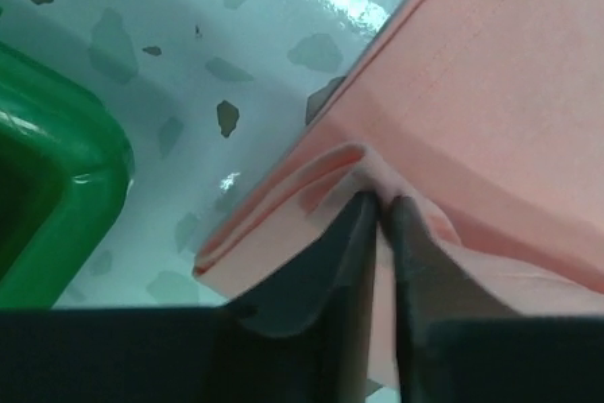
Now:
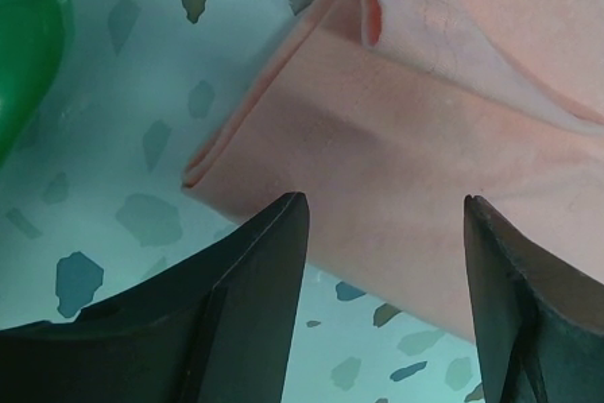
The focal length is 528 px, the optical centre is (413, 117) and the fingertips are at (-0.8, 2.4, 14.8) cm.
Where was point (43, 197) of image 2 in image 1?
[91, 269]
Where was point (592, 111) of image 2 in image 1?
[567, 207]
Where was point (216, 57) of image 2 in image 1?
[240, 164]
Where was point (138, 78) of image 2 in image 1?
[177, 179]
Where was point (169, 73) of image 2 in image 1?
[201, 176]
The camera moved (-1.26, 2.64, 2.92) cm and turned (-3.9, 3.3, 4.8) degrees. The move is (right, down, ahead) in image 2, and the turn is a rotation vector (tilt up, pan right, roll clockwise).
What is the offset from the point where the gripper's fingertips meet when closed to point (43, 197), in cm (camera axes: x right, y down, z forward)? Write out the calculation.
In image 1: (91, 269)
Lens distortion: small
Without the rotation = (91, 269) rotated by (3.9, -3.3, -4.8) degrees = (67, 264)
Parallax in y = 264 − 197 = 67 px
Pixels from centre = 264 − 117 = 147 px
Depth = (focal length × move down − pixels from centre × move ahead) ÷ parallax = (528 × 2.64 − 147 × 2.92) ÷ 67 = (1393.92 − 429.24) ÷ 67 = 964.68 ÷ 67 = 14.4 cm
Right of the camera ≈ -10.3 cm
Down from the camera ≈ 2.2 cm
From the fingertips = (right, down, depth) − fingertips = (-10.3, 2.2, 14.4) − (-0.8, 2.4, 14.8) = (-9.5, -0.2, -0.4) cm
If I closed now, would that point be between the fingertips? no
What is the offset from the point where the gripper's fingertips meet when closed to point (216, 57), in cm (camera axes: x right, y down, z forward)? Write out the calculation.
In image 1: (240, 164)
Lens distortion: small
Without the rotation = (240, 164) rotated by (3.9, -3.3, -4.8) degrees = (210, 144)
Parallax in y = 144 − 57 = 87 px
Pixels from centre = 144 − 117 = 27 px
Depth = (focal length × move down − pixels from centre × move ahead) ÷ parallax = (528 × 2.64 − 27 × 2.92) ÷ 87 = (1393.92 − 78.84) ÷ 87 = 1315.08 ÷ 87 = 15.1 cm
Right of the camera = (x − centre x) × depth ÷ focal length = (216 − 413) × 15.1 ÷ 528 = -5.6 cm
Down from the camera = (y − centre y) × depth ÷ focal length = (57 − 117) × 15.1 ÷ 528 = -1.7 cm
From the fingertips = (right, down, depth) − fingertips = (-5.6, -1.7, 15.1) − (-0.8, 2.4, 14.8) = (-4.8, -4.1, 0.3) cm
If I closed now, would that point be between the fingertips? no
